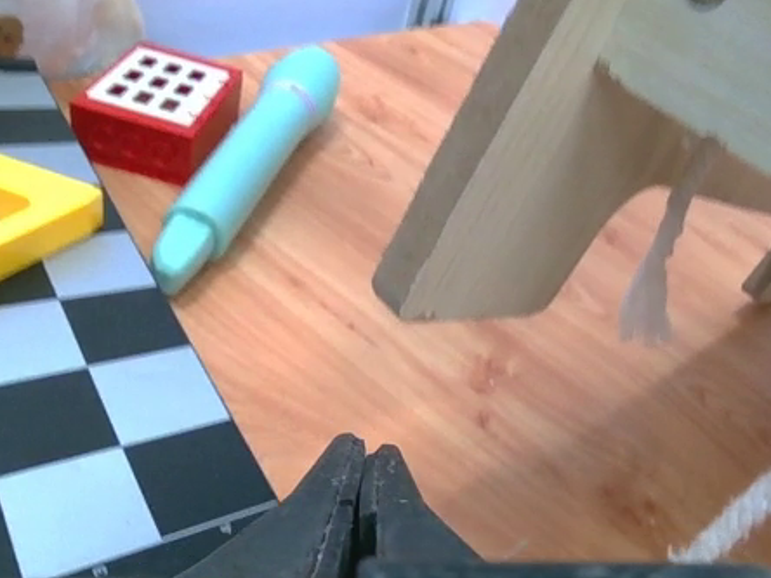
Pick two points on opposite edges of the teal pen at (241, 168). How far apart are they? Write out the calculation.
True size ~ 3.0 cm
Endpoints: (216, 149), (266, 187)
Apparent size = sqrt((266 - 216)**2 + (187 - 149)**2) = 63 px
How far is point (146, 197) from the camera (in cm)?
38.6
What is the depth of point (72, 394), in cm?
23.4
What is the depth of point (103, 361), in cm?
24.6
